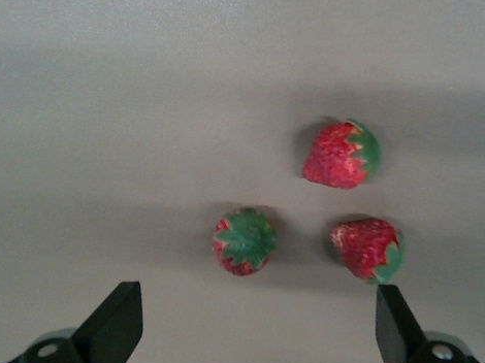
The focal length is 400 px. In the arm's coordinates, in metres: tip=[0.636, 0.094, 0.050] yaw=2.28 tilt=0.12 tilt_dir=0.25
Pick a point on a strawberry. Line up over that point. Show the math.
Strawberry: at (345, 154)
Spot straight below the gripper: (269, 257)
Error right in the picture: about 0.035 m
Error up in the picture: about 0.053 m
Picture right, in the arm's axes = (cos(yaw), sin(yaw)) = (cos(2.28), sin(2.28)) = (-0.651, 0.759)
Picture up, in the arm's axes = (-sin(yaw), cos(yaw)) = (-0.759, -0.651)
Move = error right * picture right + error up * picture up = 0.035 * (-0.651, 0.759) + 0.053 * (-0.759, -0.651) = (-0.063, -0.008) m
Target = tip + move = (0.636, 0.094) + (-0.063, -0.008) = (0.573, 0.086) m
Distance to move = sqrt((-0.063)^2 + (-0.008)^2) = 0.064 m
Lined up already (within 0.02 m)? 0.064 >= 0.02, so no
